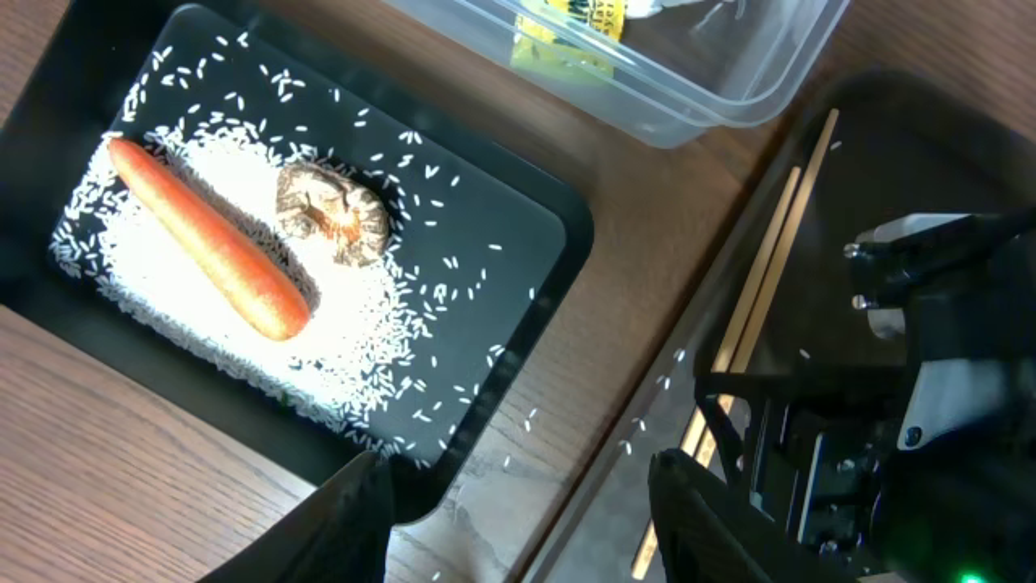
> To pick up the orange carrot, how wide is it across (cm)? Format: JSON
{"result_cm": 2.4}
> What's the as-the-crow-flies distance from the orange carrot seen at (256, 289) to the black tray seen at (530, 209) (cm)? Format: JSON
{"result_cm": 14.5}
> What's the span of the orange carrot along its longest direction (cm)? Format: JSON
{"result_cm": 13.9}
